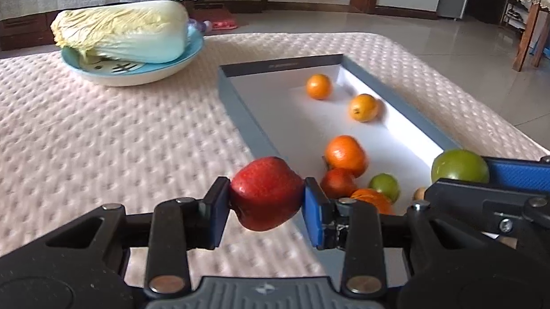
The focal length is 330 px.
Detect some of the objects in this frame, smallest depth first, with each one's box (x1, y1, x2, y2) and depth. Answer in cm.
green lime: [431, 149, 489, 182]; 12.0 cm
orange fruit: [350, 189, 394, 214]; 22.5 cm
orange fruit: [320, 168, 358, 199]; 24.6 cm
green lime: [368, 173, 400, 204]; 25.2 cm
orange fruit: [324, 135, 369, 177]; 27.0 cm
orange fruit: [349, 94, 379, 122]; 35.4 cm
orange fruit: [305, 74, 332, 100]; 38.7 cm
blue plate: [61, 25, 203, 86]; 40.7 cm

